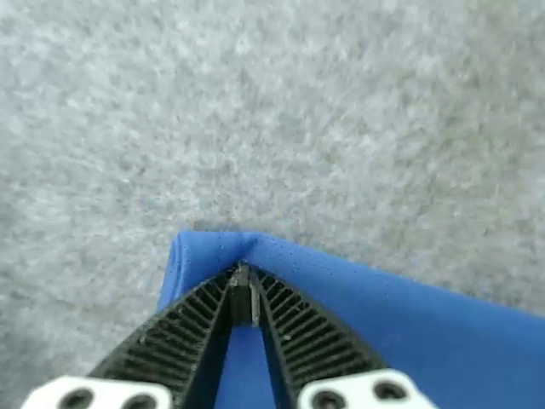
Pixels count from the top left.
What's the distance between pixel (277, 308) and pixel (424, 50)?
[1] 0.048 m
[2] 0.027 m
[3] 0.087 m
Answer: [3] 0.087 m
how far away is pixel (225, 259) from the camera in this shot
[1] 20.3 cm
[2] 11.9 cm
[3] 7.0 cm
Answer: [2] 11.9 cm
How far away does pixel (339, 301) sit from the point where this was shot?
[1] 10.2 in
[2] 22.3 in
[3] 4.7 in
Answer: [3] 4.7 in
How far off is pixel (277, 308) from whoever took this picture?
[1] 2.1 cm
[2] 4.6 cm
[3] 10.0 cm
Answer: [3] 10.0 cm
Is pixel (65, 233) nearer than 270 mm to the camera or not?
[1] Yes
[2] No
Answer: [1] Yes
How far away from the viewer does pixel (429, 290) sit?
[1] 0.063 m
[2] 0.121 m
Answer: [2] 0.121 m
